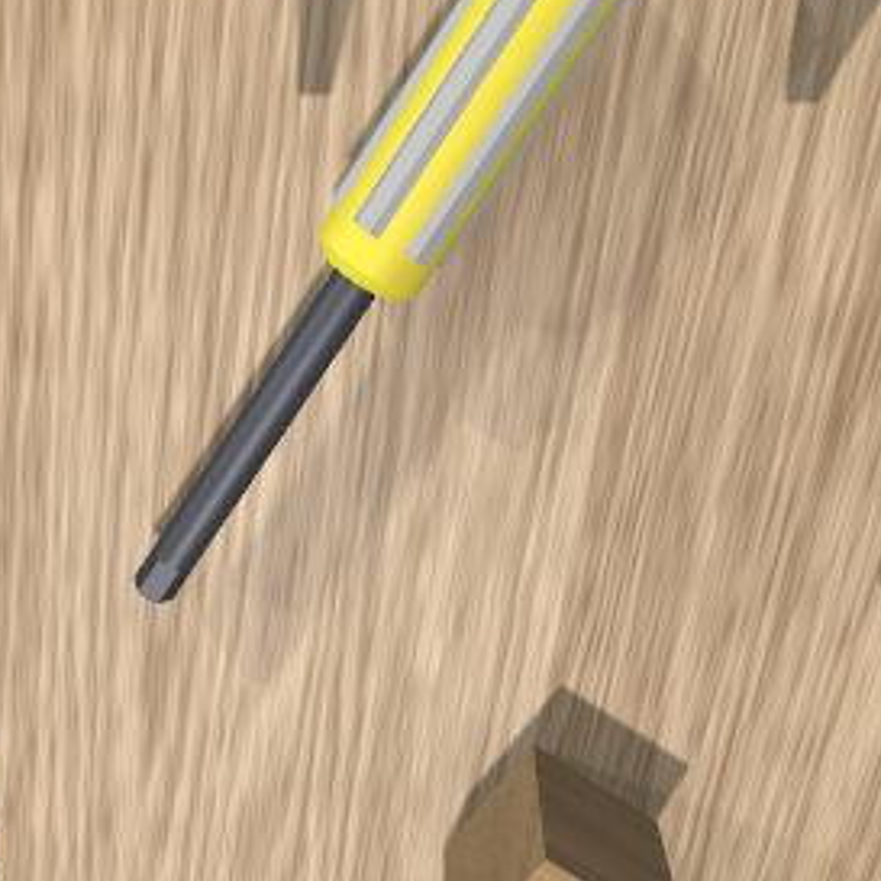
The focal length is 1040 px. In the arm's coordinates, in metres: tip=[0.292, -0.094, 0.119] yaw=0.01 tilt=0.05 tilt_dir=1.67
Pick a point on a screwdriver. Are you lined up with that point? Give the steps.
Screwdriver: pixel (427, 172)
Going straight down, the gripper lands at: (446, 394)
Offset right in the picture ≈ -0.003 m
Offset up in the picture ≈ 0.050 m
Picture right, in the arm's axes = (cos(yaw), sin(yaw)) = (cos(0.01), sin(0.01)) = (1.000, 0.010)
Picture up, in the arm's axes = (-sin(yaw), cos(yaw)) = (-0.010, 1.000)
Move = offset right × picture right + offset up × picture up = -0.003 × (1.000, 0.010) + 0.050 × (-0.010, 1.000) = (-0.004, 0.050) m
New position = tip + move = (0.292, -0.094) + (-0.004, 0.050) = (0.288, -0.044) m
Distance to move = √((-0.004)² + 0.050²) = 0.050 m
Lined up (within 0.02 m)? 0.050 ≥ 0.02, so no
